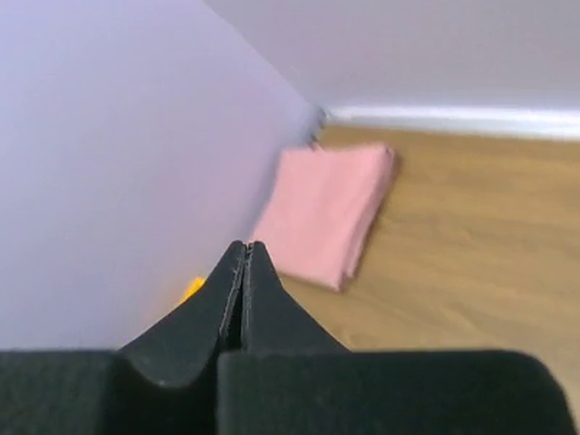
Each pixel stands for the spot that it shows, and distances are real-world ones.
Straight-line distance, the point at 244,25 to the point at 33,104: 34.0 centimetres.
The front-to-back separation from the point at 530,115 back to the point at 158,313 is 18.9 centimetres.
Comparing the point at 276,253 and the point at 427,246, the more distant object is the point at 276,253.
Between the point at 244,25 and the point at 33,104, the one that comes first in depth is the point at 33,104.
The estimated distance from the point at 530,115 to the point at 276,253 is 40.7 centimetres.
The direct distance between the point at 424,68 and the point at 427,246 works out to 23.4 centimetres.
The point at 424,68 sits 74.1 centimetres from the camera.
